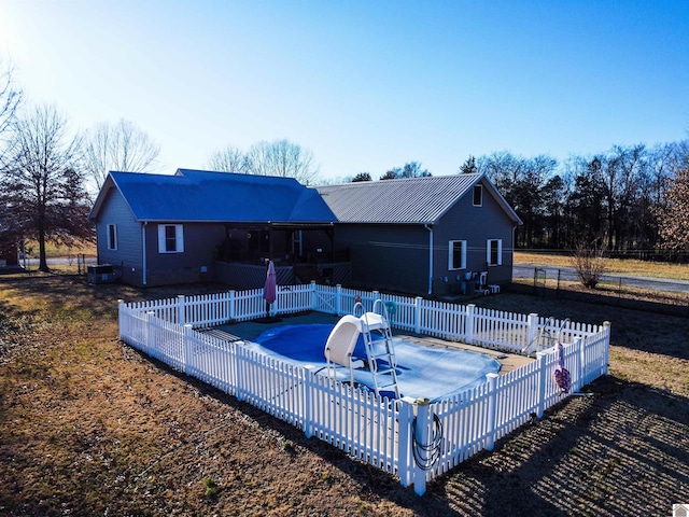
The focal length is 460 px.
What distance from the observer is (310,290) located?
16.1 meters

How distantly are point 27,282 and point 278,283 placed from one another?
1299 cm

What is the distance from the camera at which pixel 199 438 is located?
646 cm

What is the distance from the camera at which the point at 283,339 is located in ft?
40.0

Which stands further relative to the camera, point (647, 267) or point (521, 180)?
point (521, 180)

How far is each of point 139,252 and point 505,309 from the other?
16.1 metres

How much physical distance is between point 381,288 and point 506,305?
5758mm

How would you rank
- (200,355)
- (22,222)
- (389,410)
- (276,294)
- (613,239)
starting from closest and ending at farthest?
(389,410) → (200,355) → (276,294) → (22,222) → (613,239)

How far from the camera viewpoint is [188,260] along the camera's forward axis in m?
22.2

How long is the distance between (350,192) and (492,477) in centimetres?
2166

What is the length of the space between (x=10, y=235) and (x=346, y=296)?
901 inches

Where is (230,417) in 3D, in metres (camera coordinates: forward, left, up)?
(7.19, 1.78, -2.49)

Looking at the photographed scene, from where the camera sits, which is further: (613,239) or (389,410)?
(613,239)

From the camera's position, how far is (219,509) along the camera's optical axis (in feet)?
16.1

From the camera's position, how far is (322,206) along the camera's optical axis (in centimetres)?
2583

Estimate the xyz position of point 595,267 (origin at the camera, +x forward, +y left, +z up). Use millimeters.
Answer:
(21562, -11821, -430)

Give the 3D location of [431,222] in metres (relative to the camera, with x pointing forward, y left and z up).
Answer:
(18.80, -3.55, 1.48)

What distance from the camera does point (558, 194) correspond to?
53.7m

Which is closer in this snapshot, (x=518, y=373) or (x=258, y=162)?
(x=518, y=373)

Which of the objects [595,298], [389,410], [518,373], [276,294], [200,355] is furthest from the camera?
[595,298]

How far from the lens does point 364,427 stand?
5.97 metres

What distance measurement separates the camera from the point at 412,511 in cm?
491

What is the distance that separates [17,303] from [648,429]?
19.2m
